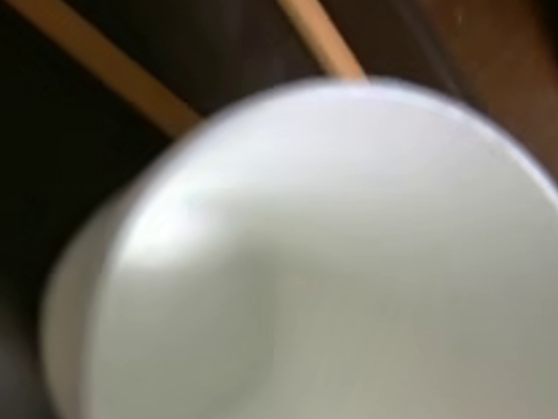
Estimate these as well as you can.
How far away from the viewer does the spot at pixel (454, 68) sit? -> 230 millimetres
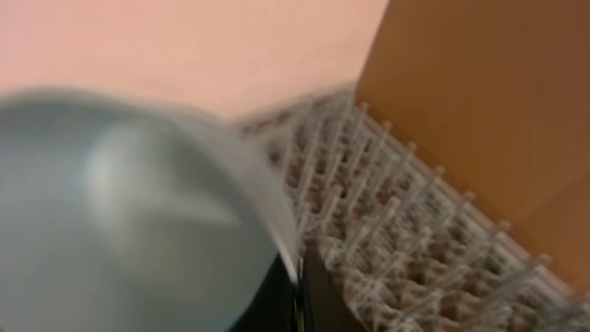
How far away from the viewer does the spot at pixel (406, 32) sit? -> 531 millimetres
